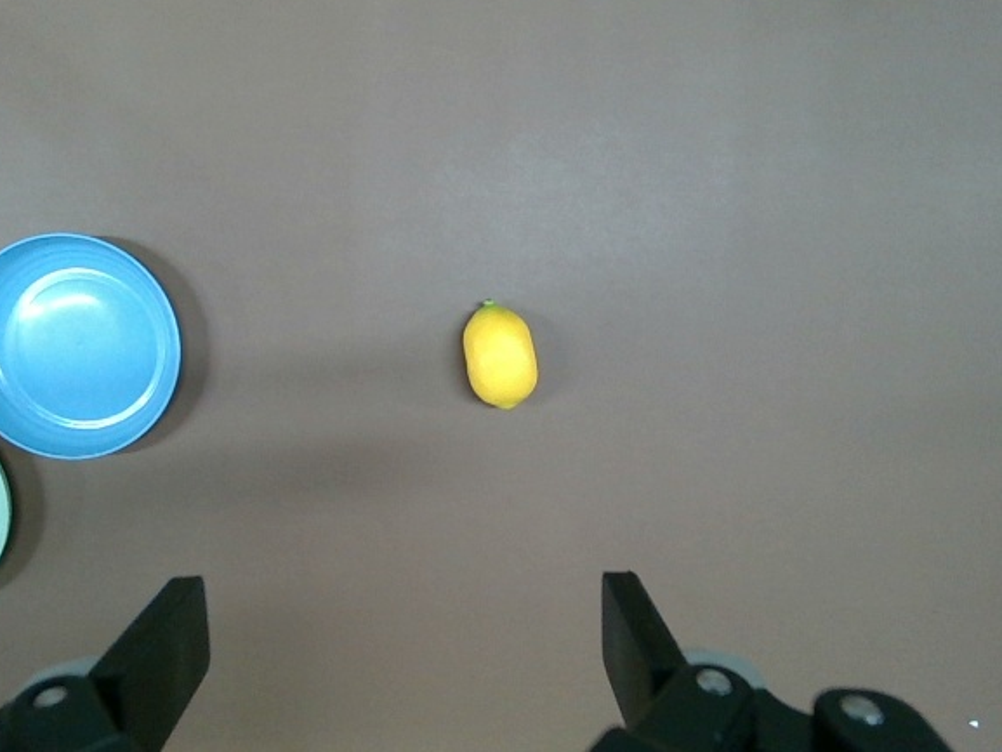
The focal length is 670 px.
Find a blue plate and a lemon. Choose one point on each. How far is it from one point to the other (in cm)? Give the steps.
Blue plate: at (66, 334), depth ≈ 59.4 cm
Lemon: at (502, 369), depth ≈ 55.1 cm
Difference across the image ≈ 38.5 cm
Depth difference = 59.4 − 55.1 = 4.3 cm
Straight-line distance = √(difference across the image² + depth difference²) = √(38.5² + 4.3²) = 38.7 cm
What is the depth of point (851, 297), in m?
0.599
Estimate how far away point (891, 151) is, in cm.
58.7
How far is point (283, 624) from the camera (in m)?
0.629
